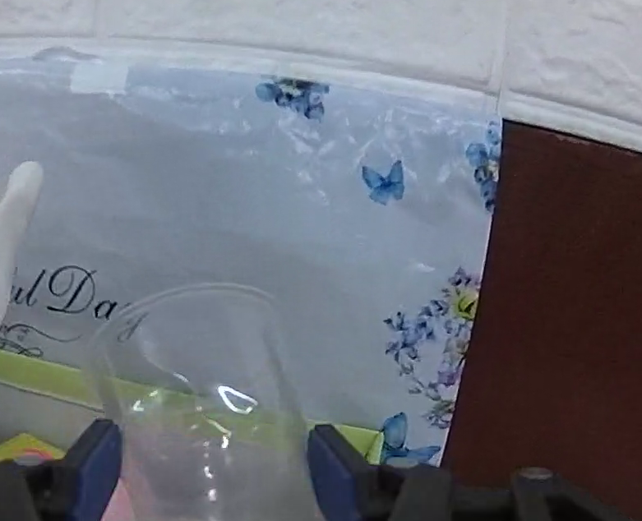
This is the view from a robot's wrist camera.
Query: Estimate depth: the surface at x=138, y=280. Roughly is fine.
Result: 283 mm or so.
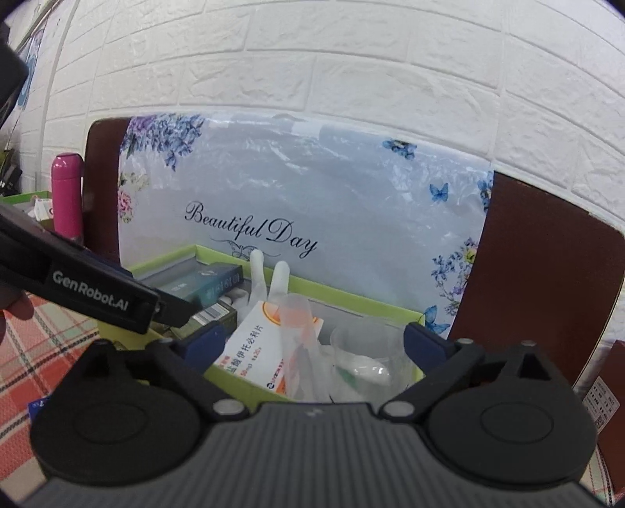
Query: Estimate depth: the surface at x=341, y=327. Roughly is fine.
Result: 294 mm or so.
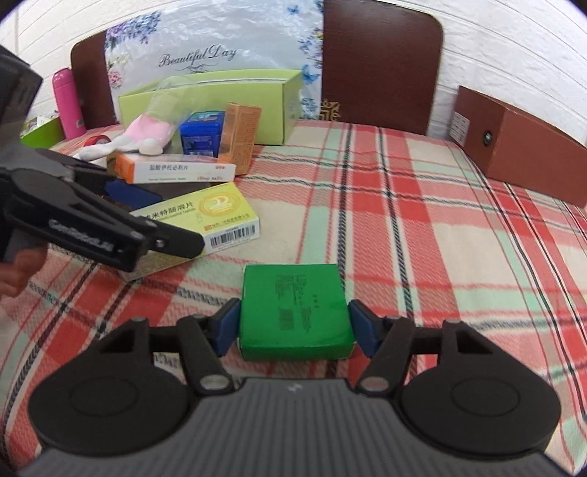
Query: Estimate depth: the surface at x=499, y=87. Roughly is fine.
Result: 361 mm or so.
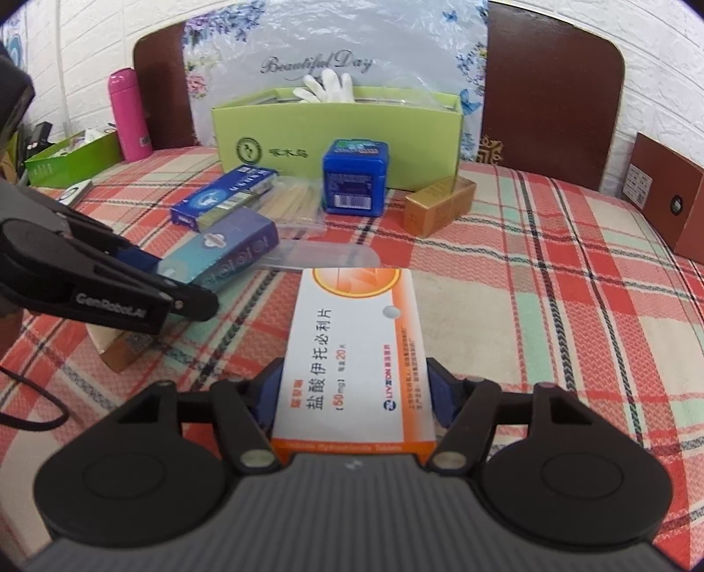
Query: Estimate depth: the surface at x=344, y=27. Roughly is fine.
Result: 348 mm or so.
